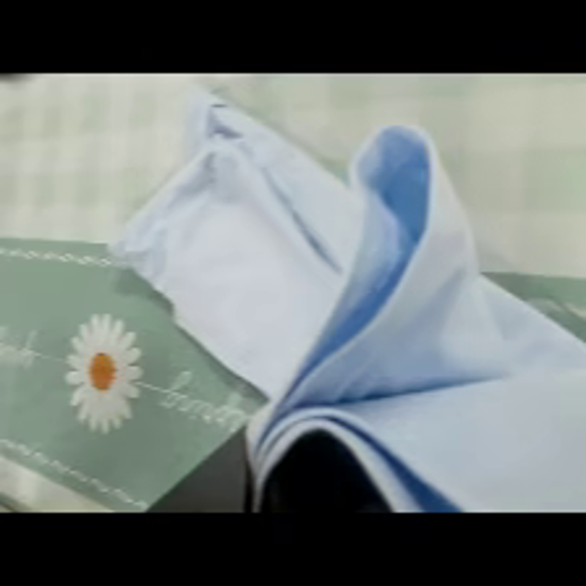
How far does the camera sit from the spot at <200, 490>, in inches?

~5.6 inches

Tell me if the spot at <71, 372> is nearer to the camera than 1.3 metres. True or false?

true

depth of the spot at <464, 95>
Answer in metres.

~0.412 metres

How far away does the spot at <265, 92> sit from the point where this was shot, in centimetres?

~51.1 centimetres

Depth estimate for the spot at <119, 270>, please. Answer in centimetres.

~56.4 centimetres

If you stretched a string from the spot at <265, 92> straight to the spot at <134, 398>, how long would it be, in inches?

~11.4 inches

